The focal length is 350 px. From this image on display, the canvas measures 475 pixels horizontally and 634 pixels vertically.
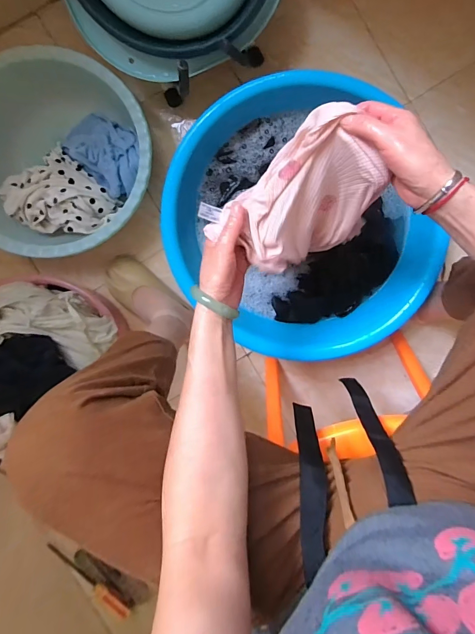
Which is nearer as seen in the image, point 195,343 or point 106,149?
point 195,343

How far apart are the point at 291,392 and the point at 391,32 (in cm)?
80.8

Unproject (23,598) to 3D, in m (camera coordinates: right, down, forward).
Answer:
(-0.389, 0.490, 0.895)

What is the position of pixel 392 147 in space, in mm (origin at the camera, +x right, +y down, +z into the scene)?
(140, -154, 271)

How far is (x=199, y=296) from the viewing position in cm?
41.7

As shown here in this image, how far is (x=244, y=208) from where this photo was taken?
402mm

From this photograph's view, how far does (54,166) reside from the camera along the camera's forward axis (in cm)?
69.0

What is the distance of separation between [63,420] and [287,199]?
0.306 m

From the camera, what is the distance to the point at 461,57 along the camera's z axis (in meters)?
0.562

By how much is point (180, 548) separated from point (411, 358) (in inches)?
21.10

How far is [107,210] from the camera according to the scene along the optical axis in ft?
2.325

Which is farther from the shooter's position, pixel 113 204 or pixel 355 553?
pixel 113 204

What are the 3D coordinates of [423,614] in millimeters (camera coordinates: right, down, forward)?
(126, 182, 276)

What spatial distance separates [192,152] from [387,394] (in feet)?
2.162

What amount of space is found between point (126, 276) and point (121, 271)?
0.050 ft

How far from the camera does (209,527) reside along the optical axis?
0.369 m

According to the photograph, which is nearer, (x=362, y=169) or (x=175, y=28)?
(x=362, y=169)

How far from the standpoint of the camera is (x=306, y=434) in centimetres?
54.0

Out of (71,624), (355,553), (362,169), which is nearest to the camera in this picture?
(362,169)

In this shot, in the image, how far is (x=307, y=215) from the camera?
1.349ft

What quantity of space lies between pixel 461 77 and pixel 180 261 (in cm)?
68.9

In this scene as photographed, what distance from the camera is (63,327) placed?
0.635m

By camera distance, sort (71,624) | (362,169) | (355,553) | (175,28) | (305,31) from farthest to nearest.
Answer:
1. (71,624)
2. (305,31)
3. (175,28)
4. (355,553)
5. (362,169)
